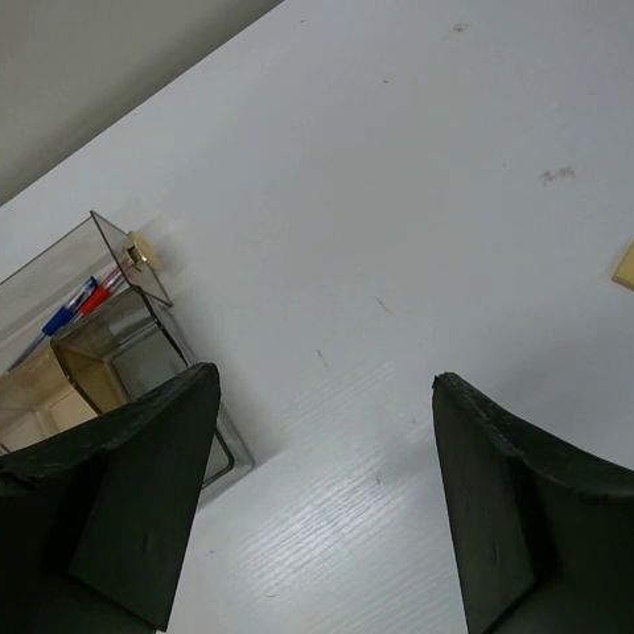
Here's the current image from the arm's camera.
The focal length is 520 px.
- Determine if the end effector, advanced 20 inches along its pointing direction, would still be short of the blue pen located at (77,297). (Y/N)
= N
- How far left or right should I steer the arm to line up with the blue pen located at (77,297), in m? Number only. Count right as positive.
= -0.235
